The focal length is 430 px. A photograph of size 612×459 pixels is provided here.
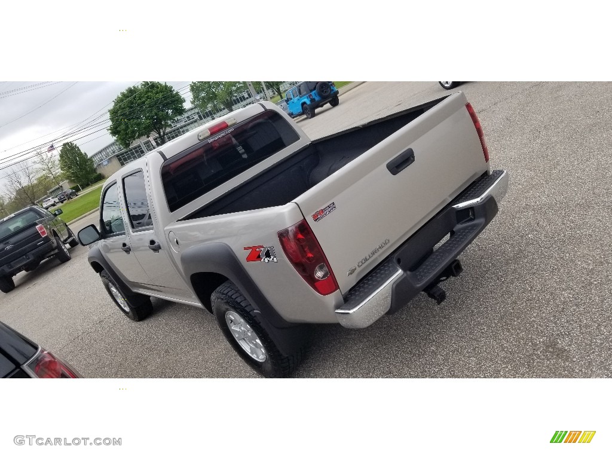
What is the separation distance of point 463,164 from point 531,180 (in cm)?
223

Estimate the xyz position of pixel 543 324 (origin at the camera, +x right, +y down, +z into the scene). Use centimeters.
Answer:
(160, 64, 292)

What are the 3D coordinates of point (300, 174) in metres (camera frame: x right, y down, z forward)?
(-0.06, -0.56, 4.38)

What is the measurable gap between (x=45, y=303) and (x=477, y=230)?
8127 millimetres

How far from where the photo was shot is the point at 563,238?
3773 millimetres

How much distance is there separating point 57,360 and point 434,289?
96.1 inches

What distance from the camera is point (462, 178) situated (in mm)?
3383

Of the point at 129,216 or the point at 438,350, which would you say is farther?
the point at 129,216

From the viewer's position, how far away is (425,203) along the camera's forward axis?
10.1 ft

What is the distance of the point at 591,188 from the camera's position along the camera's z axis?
438 centimetres

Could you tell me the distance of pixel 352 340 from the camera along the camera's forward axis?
3.58m

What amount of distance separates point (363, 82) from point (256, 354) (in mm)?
24379

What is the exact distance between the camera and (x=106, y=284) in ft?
19.5

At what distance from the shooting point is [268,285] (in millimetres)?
2879

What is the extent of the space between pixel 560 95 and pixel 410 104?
4374mm

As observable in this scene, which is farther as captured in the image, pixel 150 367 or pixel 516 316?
pixel 150 367

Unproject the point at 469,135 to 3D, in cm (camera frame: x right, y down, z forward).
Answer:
(127, -73, 339)

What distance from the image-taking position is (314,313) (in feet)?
9.09

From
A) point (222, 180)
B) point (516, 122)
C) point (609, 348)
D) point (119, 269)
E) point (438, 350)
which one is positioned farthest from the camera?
point (516, 122)

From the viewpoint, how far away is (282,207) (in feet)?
8.26

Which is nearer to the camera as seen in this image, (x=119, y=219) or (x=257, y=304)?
(x=257, y=304)

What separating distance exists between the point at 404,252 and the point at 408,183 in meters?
0.47

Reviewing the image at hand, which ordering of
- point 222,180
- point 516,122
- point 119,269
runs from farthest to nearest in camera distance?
point 516,122, point 119,269, point 222,180
